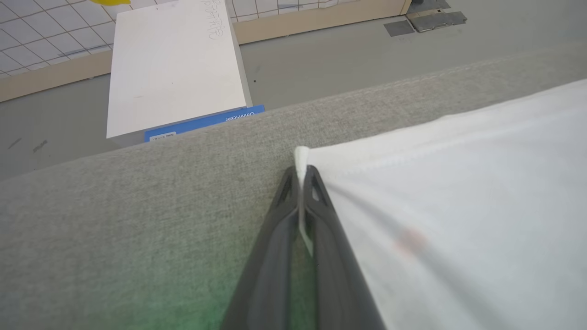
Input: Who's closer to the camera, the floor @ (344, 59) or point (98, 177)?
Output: Point (98, 177).
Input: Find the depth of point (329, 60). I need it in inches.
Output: 22.1in.
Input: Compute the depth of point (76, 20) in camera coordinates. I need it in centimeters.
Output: 45.5cm.
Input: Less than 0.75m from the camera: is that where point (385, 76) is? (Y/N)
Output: Y.
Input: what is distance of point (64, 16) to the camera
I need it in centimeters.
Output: 44.1cm.
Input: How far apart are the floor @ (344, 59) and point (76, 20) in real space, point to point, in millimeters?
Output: 602mm.
